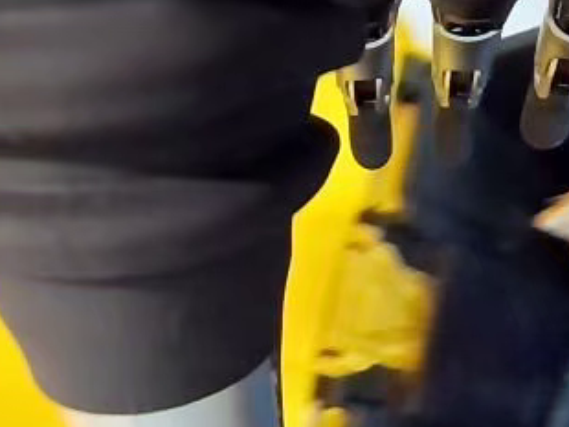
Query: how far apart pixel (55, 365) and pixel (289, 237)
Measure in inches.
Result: roughly 1 inch
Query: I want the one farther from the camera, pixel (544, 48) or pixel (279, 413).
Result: pixel (544, 48)
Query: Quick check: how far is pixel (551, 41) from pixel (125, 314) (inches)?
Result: roughly 5 inches
